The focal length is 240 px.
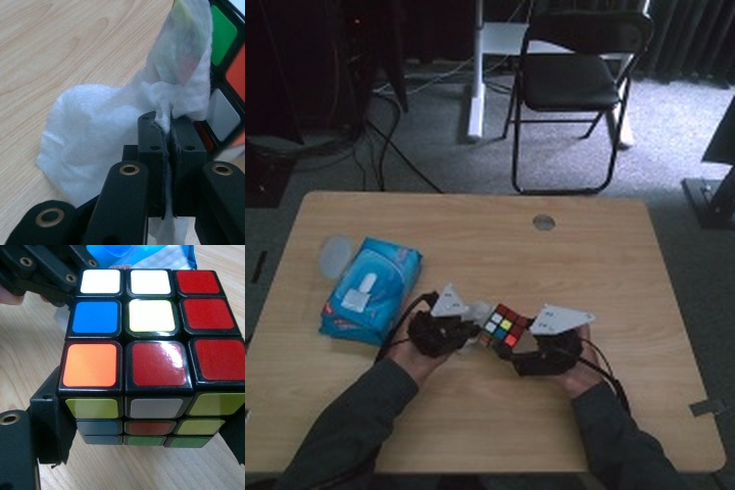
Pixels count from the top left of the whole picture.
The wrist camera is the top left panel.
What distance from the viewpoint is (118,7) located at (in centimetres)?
26.4

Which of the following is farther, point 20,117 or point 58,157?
point 20,117

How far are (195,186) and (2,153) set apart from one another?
0.470ft

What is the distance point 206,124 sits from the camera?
0.266 feet

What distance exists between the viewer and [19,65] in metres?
0.217

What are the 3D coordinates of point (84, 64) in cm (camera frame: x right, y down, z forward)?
(-3.4, -5.2, 21.7)

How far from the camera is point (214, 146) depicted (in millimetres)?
82

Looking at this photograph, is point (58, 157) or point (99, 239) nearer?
point (99, 239)

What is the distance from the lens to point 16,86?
203 millimetres

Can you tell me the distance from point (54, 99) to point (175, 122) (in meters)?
0.132

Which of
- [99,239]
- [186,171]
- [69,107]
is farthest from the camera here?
[69,107]

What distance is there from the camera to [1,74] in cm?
21.1

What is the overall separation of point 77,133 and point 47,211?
3.27 inches

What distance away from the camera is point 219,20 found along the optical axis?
7.3 cm

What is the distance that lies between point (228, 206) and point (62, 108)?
0.411ft

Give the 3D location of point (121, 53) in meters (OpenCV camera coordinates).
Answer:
(-0.001, -0.065, 0.225)

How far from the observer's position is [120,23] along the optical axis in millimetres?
248
